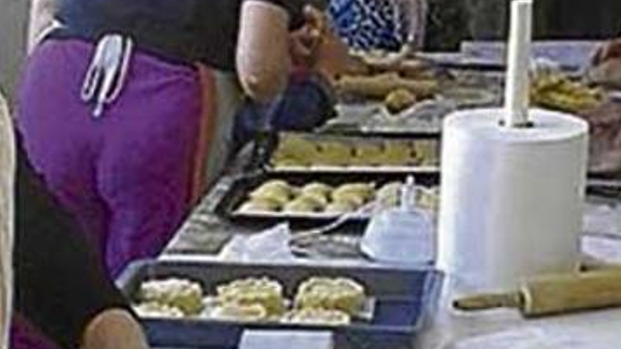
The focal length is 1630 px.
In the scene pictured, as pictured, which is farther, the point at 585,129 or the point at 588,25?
the point at 588,25

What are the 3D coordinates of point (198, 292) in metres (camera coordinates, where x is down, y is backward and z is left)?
(0.13, -1.77, 0.12)

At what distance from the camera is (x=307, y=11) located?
2678 mm

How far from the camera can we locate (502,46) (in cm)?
345

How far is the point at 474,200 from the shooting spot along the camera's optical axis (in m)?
1.81

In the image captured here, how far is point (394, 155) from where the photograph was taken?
2.42 metres

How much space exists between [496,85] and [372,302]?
4.02 ft

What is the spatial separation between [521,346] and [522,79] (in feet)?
1.05

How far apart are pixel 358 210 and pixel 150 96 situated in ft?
1.68

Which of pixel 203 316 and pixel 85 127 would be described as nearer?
pixel 203 316

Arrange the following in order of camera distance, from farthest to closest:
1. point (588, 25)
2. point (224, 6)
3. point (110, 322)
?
point (588, 25) > point (224, 6) > point (110, 322)

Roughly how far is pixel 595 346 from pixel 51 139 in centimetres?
116

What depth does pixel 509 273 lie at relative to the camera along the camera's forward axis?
1.82m

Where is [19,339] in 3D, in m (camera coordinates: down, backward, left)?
(0.23, -2.31, 0.41)

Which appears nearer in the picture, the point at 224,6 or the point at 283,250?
the point at 283,250

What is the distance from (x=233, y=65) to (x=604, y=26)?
9.71 feet

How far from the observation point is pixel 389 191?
2.21 meters

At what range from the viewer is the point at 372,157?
2417mm

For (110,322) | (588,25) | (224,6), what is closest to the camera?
(110,322)

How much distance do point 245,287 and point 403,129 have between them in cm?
86

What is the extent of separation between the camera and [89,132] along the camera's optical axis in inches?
100

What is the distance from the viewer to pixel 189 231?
2.08 meters

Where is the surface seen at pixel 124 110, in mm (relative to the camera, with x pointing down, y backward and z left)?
(-99, -2522, 289)
